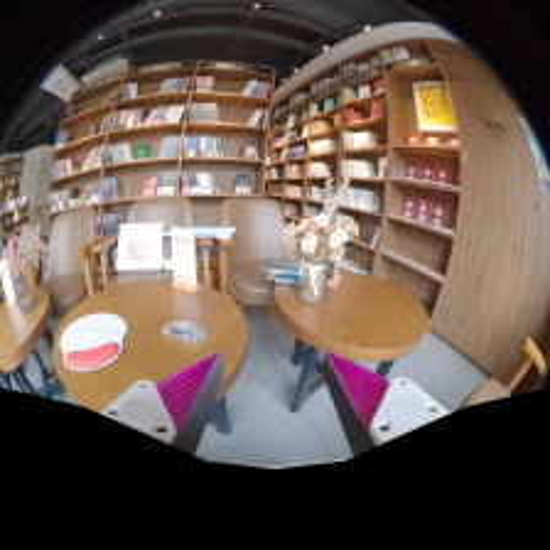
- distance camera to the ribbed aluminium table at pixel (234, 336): no ribbed aluminium table in this image
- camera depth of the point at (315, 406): 86.9 cm
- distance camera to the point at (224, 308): 64.1 cm
